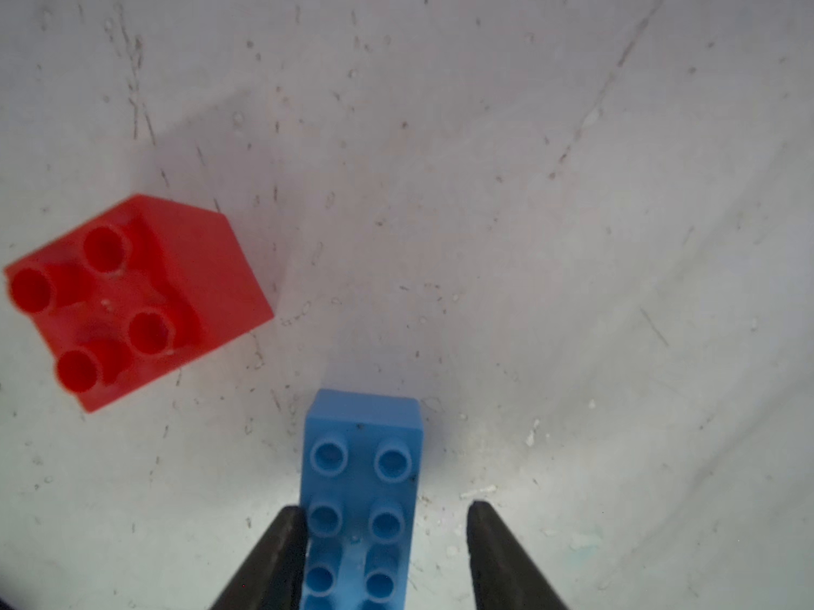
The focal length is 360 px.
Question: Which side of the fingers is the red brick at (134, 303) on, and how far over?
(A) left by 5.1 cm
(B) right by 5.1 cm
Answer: A

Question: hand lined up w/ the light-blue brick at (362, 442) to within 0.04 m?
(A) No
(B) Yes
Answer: B

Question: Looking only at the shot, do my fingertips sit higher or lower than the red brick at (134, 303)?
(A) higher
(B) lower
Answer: B

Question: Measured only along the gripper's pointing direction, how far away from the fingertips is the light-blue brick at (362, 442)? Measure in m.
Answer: 0.010 m

